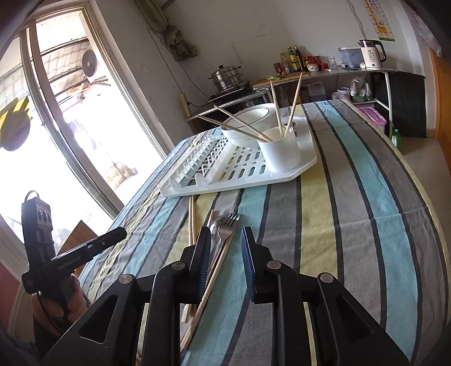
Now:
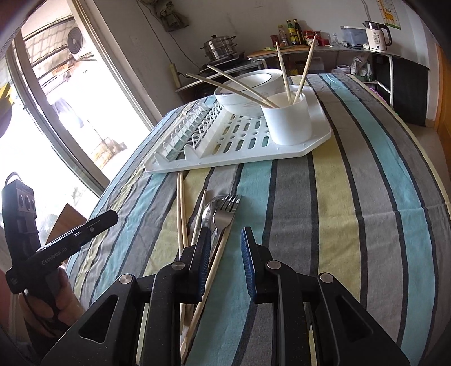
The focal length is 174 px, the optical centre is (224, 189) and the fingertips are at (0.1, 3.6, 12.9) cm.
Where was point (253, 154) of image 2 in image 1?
[252, 181]
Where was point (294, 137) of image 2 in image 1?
[285, 165]
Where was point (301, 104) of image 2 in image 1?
[289, 137]
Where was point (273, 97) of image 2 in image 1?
[268, 131]
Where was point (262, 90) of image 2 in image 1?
[260, 125]
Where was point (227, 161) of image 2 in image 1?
[231, 186]
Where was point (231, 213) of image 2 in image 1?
[232, 227]
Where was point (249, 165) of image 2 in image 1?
[248, 189]
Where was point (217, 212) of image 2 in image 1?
[221, 226]
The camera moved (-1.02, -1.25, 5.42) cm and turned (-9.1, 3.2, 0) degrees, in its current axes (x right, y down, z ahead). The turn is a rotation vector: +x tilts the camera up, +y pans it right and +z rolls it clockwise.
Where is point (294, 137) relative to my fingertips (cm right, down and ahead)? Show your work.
Same point in image 1: (285, 165)
Lens distortion: too large to triangulate
Depth by eye ≈ 21.8 cm
Right of the camera ≈ 9.7 cm
Down from the camera ≈ -7.1 cm
From the fingertips = (right, down, depth) - fingertips = (9.7, -7.1, 21.8) - (0.1, 3.6, 12.9) = (9.6, -10.7, 8.9) cm
Would the fingertips close on that exact spot? no
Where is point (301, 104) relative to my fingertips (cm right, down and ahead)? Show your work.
Same point in image 1: (289, 137)
Lens distortion: too large to triangulate
Depth by eye ≈ 18.9 cm
Right of the camera ≈ 9.9 cm
Down from the camera ≈ -10.9 cm
From the fingertips = (right, down, depth) - fingertips = (9.9, -10.9, 18.9) - (0.1, 3.6, 12.9) = (9.8, -14.5, 6.0) cm
Would the fingertips close on that exact spot? no
